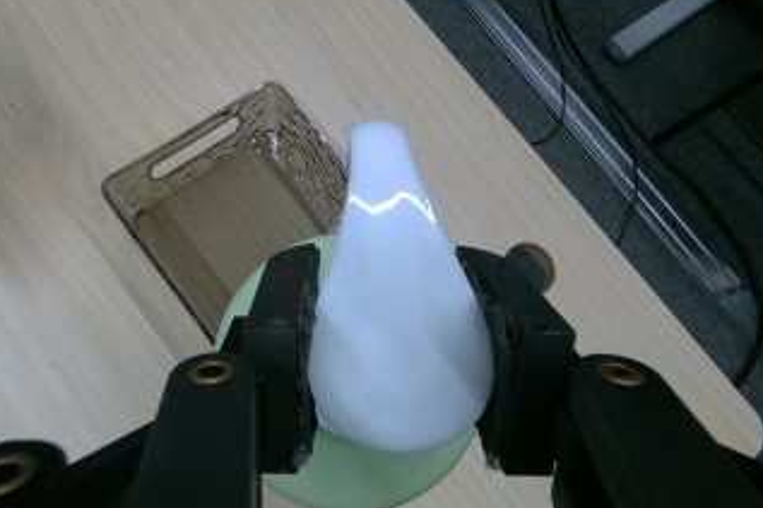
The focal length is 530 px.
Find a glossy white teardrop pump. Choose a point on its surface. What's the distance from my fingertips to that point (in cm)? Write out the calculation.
Where the fingertips would meet: at (382, 287), depth ≈ 11.2 cm
Glossy white teardrop pump: at (400, 347), depth ≈ 8.7 cm
Forward = object depth - fingertip depth = 8.7 - 11.2 = -2.5 cm
Right of the fingertips ≈ 0.1 cm
Down from the fingertips ≈ 0.9 cm
Straight-line distance = √(forward² + right² + down²) = √((-2.5)² + 0.1² + 0.9²) = 2.7 cm
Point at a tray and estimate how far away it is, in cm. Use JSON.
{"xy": [215, 205], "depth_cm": 45.2}
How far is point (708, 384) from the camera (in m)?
0.468
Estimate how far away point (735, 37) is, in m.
1.399
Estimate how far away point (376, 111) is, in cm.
49.7
